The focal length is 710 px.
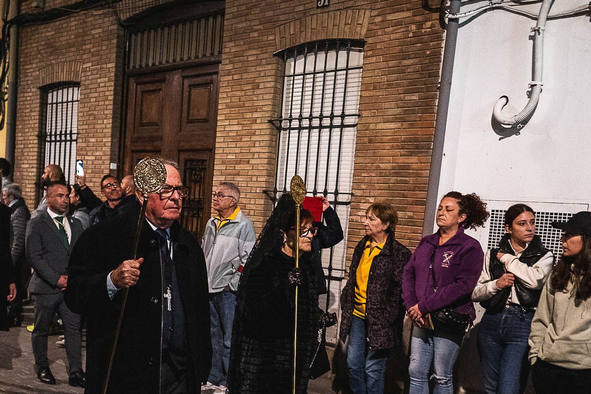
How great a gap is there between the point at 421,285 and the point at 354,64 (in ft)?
11.6

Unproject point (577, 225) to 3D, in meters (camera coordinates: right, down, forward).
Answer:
(1.84, 0.20, 4.81)

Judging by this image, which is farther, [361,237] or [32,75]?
[32,75]

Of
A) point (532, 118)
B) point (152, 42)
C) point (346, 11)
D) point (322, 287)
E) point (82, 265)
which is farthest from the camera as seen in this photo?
point (152, 42)

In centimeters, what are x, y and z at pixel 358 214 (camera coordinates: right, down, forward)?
(70, 21, 812)

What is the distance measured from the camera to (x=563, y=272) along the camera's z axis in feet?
15.6

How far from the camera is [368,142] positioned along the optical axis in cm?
811

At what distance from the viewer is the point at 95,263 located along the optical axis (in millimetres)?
3501

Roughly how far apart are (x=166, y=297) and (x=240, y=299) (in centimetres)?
98

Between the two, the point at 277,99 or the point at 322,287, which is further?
the point at 277,99

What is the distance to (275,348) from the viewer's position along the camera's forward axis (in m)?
4.19

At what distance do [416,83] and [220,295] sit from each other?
3.03 metres

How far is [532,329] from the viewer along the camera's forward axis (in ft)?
15.9

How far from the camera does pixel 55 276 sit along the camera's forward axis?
7.08m

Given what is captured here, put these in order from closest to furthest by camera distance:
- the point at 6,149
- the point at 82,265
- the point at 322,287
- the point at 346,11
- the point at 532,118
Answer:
the point at 82,265, the point at 322,287, the point at 532,118, the point at 346,11, the point at 6,149

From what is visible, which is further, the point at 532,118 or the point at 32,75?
the point at 32,75

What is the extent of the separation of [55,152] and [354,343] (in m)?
8.12

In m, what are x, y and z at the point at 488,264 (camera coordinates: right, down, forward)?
(1.49, 0.54, 5.63)

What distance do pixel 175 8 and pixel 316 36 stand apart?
2.95m

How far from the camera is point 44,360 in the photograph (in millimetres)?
7009

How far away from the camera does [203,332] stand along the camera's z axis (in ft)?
11.8

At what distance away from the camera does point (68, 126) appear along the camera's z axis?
1235cm

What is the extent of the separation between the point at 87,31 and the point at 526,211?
8767 millimetres
